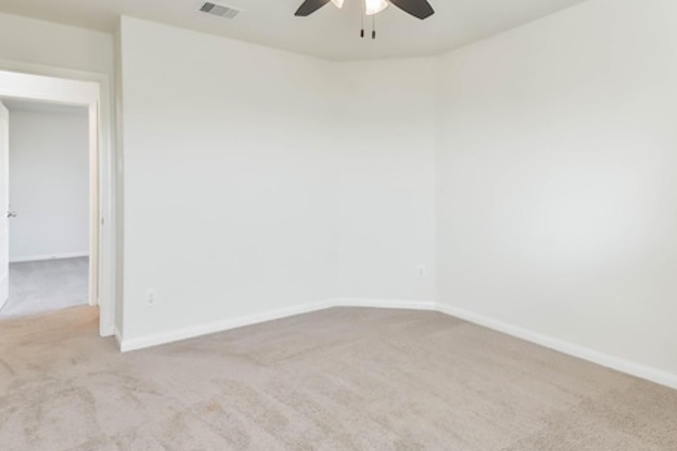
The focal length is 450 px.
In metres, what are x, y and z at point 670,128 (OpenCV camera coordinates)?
(1.97, -0.58, 2.54)

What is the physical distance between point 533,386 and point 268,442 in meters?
1.57

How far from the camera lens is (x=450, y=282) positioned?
4.15 metres

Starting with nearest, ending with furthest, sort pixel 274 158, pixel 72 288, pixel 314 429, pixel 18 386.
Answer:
pixel 314 429 → pixel 18 386 → pixel 274 158 → pixel 72 288

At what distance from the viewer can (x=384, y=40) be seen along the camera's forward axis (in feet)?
12.0

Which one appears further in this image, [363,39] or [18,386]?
[363,39]

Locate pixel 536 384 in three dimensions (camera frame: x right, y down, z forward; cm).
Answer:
(119, 95, 271)

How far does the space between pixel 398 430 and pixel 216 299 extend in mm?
2050

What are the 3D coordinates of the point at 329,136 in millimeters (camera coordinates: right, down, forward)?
(-81, -878, 4309)

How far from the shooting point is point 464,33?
11.3 feet

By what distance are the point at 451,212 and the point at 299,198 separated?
4.63 ft

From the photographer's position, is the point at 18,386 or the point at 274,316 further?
the point at 274,316

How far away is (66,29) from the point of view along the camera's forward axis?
339 cm

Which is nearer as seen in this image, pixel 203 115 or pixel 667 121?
pixel 667 121

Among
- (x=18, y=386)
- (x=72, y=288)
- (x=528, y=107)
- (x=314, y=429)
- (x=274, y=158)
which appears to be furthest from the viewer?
(x=72, y=288)

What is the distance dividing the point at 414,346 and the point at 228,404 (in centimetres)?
142

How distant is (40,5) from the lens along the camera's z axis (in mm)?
3006

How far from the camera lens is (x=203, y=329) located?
3.72 m

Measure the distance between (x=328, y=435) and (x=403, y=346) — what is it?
1.27 m

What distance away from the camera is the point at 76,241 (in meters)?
7.82

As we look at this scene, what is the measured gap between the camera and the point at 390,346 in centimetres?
337

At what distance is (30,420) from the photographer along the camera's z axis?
242 cm

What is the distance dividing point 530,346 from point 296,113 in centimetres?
276
